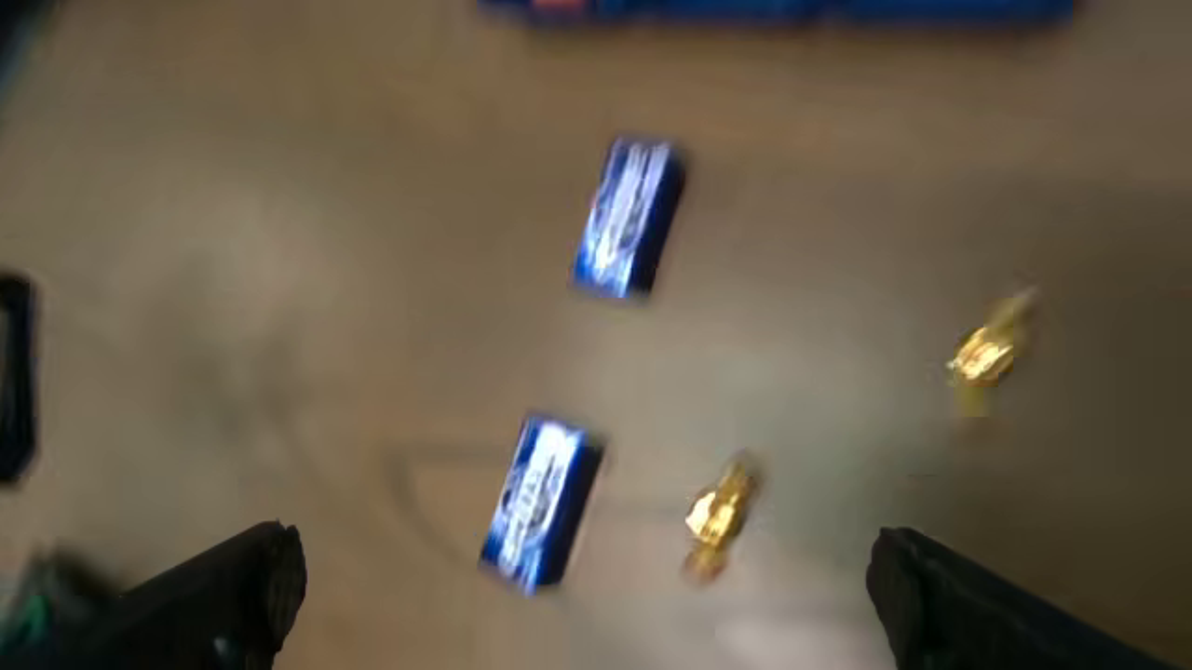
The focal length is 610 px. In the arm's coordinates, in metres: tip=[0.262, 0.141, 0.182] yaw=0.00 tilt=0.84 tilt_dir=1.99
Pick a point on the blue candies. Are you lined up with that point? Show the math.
Blue candies: pixel (542, 501)
Where the gripper would land, going straight down: (775, 515)
Error right in the picture ≈ -0.101 m
Error up in the picture ≈ 0.004 m
Picture right, in the arm's axes = (cos(yaw), sin(yaw)) = (cos(0.00), sin(0.00)) = (1.000, 0.000)
Picture up, in the arm's axes = (-sin(yaw), cos(yaw)) = (0.000, 1.000)
Move = error right * picture right + error up * picture up = -0.101 * (1.000, 0.000) + 0.004 * (0.000, 1.000) = (-0.101, 0.004) m
Target = tip + move = (0.262, 0.141) + (-0.101, 0.004) = (0.161, 0.145) m
Distance to move = sqrt((-0.101)^2 + 0.004^2) = 0.101 m
Lined up (within 0.02 m)? 0.101 >= 0.02, so no
